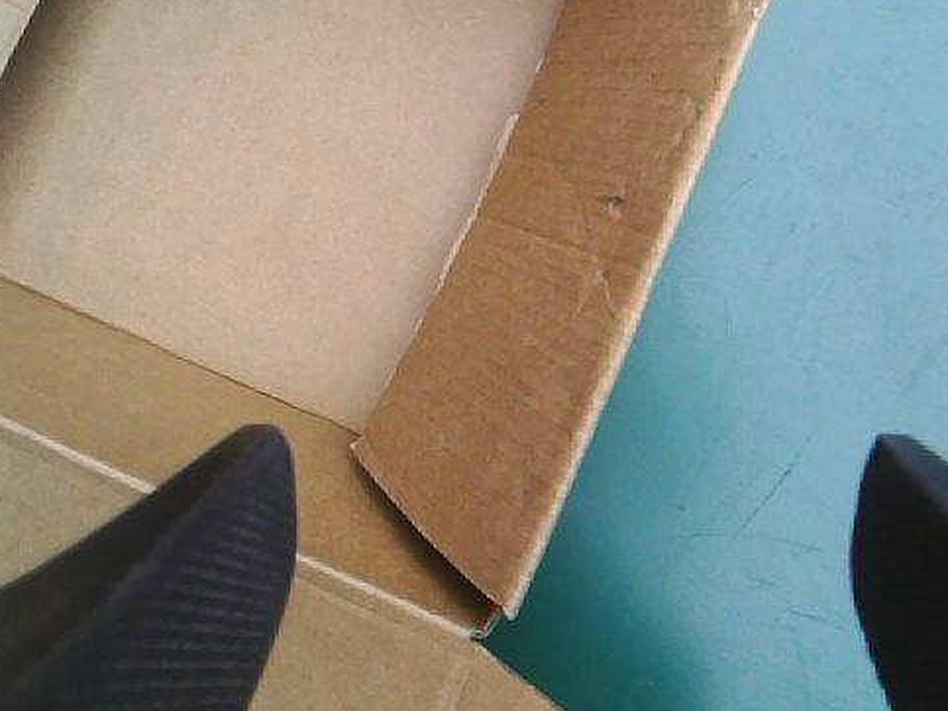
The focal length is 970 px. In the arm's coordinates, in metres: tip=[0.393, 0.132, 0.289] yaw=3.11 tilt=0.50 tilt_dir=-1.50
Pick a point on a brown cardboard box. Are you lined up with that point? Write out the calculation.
Brown cardboard box: at (328, 160)
Going straight down, the gripper lands at: (588, 447)
Gap right in the image: about -0.094 m
Gap up in the image: about 0.087 m
Image right, in the arm's axes = (cos(yaw), sin(yaw)) = (cos(3.11), sin(3.11)) = (-1.000, 0.032)
Image up, in the arm's axes = (-sin(yaw), cos(yaw)) = (-0.032, -1.000)
Move = gap right * image right + gap up * image up = -0.094 * (-1.000, 0.032) + 0.087 * (-0.032, -1.000) = (0.091, -0.090) m
New position = tip + move = (0.393, 0.132) + (0.091, -0.090) = (0.484, 0.042) m
Length of the move = sqrt(0.091^2 + (-0.090)^2) = 0.128 m
Lined up (within 0.02 m)? 0.128 >= 0.02, so no
